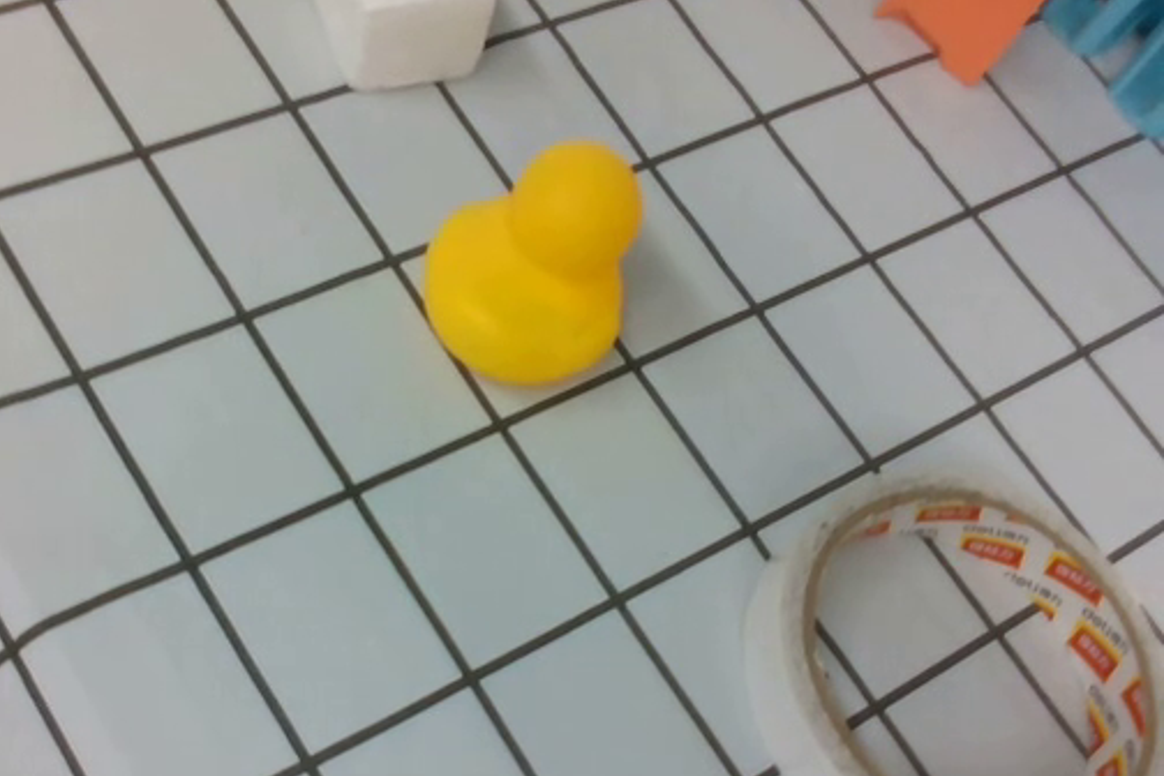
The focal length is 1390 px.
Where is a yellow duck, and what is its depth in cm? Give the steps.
Pixel: (525, 289)
Opposite edges: (533, 162), (533, 382)
Apparent size = 382 - 162 = 220 px
True size ~ 4.8 cm
Distance = focal length * true size / apparent size = 1390 * 4.8 / 220 = 30.3 cm
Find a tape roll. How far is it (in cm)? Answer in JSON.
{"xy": [975, 520], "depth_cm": 33.0}
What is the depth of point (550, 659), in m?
0.30
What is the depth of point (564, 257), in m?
0.30
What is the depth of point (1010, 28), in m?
0.40
